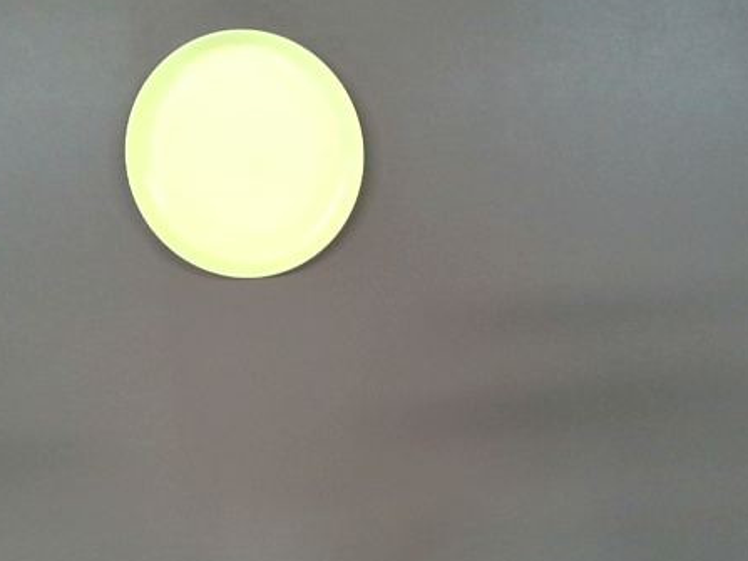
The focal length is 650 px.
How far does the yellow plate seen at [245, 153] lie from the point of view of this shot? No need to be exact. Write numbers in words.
Fifty-one centimetres
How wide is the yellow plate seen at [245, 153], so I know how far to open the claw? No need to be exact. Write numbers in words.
Eighteen centimetres
